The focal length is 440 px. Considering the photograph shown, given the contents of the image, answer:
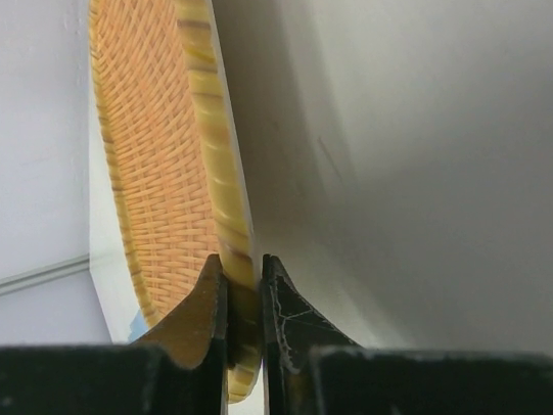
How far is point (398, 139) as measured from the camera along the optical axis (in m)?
0.107

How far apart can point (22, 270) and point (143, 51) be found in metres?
0.858

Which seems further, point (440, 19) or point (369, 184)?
point (369, 184)

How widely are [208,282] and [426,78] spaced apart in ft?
0.229

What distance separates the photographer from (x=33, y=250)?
0.821 meters

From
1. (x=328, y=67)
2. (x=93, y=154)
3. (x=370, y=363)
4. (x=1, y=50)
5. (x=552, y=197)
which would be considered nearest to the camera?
(x=370, y=363)

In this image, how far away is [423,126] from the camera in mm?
100

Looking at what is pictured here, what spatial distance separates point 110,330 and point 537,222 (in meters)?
0.973

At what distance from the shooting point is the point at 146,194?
0.820 feet

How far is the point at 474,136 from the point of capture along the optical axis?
8.9 cm

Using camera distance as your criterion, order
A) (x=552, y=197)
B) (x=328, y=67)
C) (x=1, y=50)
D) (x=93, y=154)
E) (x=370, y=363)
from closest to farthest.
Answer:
1. (x=370, y=363)
2. (x=552, y=197)
3. (x=328, y=67)
4. (x=1, y=50)
5. (x=93, y=154)

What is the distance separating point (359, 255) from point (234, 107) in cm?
7.9

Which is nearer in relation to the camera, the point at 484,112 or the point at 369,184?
the point at 484,112

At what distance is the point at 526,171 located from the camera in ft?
0.270

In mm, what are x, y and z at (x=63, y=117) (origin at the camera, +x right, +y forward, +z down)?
(-242, 490, -103)

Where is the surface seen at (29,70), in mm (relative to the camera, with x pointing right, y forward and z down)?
(-234, 404, -130)

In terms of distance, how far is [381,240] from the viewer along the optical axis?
12.0cm

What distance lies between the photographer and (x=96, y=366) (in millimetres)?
33

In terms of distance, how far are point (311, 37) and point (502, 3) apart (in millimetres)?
56

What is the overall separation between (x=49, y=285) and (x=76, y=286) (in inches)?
2.22

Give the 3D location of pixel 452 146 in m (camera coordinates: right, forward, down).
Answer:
(0.037, 0.094, -0.013)

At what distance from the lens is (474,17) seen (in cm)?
8.3

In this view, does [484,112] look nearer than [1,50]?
Yes
